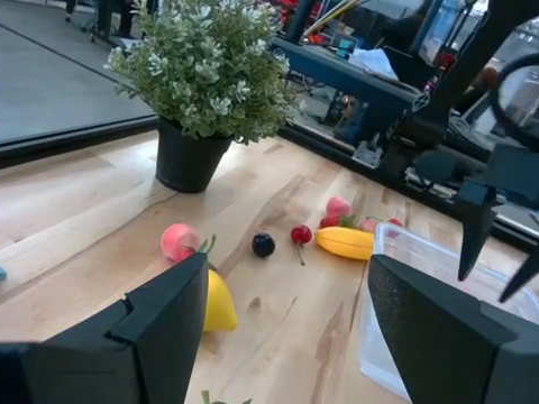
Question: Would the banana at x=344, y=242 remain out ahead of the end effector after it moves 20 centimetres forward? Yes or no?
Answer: yes

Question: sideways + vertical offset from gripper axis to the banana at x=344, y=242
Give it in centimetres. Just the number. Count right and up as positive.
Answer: [9.3, -13.5]

